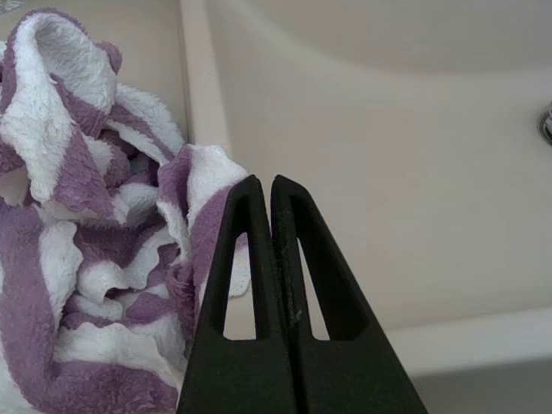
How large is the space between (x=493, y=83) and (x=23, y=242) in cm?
38.0

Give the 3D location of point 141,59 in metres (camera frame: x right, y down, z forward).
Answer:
(-0.101, -0.111, 0.357)

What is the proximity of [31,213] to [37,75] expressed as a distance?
6.7cm

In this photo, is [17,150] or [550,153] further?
[550,153]

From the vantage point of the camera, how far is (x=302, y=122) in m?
0.377

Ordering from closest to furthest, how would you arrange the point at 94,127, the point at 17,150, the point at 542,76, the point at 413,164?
the point at 17,150 < the point at 94,127 < the point at 413,164 < the point at 542,76

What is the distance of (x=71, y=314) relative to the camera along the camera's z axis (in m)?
0.173

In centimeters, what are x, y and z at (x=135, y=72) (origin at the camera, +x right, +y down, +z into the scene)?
(-10.2, -9.8, 34.5)

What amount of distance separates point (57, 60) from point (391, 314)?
20.5cm

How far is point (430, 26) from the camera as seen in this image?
16.23 inches

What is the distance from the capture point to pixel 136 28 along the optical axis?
0.387 metres

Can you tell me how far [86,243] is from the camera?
0.183m

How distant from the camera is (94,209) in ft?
0.549

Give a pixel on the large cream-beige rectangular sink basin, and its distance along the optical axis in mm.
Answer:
(416, 185), 339 mm

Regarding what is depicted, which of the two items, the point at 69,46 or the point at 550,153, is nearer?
the point at 69,46

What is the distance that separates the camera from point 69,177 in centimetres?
16.0

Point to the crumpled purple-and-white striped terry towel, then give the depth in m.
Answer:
[28,238], 0.190 m

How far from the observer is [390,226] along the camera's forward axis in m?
0.312

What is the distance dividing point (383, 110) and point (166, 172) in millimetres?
250
